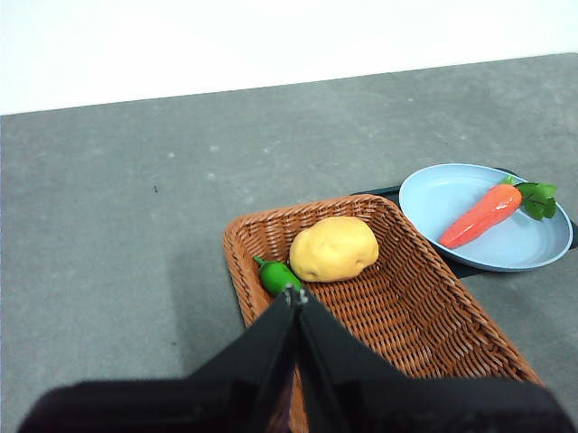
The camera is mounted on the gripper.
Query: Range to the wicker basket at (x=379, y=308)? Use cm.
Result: The distance from the camera to the wicker basket at (x=379, y=308) is 40.8 cm.
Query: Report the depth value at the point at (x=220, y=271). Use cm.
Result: The point at (x=220, y=271) lies at roughly 44.9 cm from the camera.
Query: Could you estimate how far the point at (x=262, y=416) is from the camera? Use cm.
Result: Measured from the camera, the point at (x=262, y=416) is 7.8 cm away.
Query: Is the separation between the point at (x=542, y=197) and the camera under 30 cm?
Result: No.
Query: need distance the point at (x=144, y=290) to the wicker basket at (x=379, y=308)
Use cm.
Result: The point at (x=144, y=290) and the wicker basket at (x=379, y=308) are 24.1 cm apart.
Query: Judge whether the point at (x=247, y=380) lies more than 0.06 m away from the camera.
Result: Yes.
